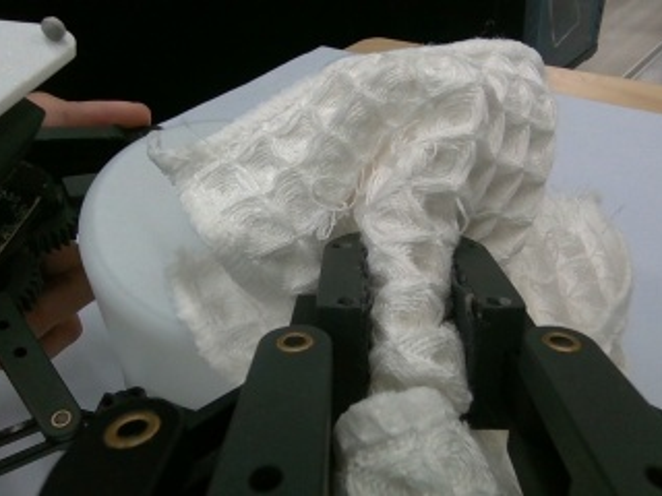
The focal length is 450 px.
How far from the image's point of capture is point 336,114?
0.100 m

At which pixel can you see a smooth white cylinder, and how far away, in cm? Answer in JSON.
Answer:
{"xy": [135, 280], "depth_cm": 13.8}

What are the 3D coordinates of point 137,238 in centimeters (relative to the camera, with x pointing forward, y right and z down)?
(14.7, -6.1, -0.3)

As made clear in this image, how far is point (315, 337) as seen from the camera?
7.2 centimetres

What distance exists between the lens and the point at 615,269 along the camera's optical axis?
11.8 centimetres

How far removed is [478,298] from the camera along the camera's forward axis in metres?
0.077

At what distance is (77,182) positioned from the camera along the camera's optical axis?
0.570ft

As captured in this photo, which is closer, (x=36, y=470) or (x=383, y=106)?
(x=383, y=106)

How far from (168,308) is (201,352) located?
15mm

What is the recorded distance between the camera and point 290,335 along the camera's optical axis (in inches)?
2.90

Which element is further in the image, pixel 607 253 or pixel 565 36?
pixel 565 36

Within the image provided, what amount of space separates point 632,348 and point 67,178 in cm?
25.3

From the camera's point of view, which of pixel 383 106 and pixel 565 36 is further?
pixel 565 36

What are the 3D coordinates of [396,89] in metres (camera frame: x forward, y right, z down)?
(0.098, 0.015, -0.035)

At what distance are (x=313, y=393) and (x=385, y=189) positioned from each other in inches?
1.93

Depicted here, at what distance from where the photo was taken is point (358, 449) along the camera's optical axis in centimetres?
6.8

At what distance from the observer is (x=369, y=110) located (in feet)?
0.324

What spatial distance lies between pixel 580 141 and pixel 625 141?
0.032 metres
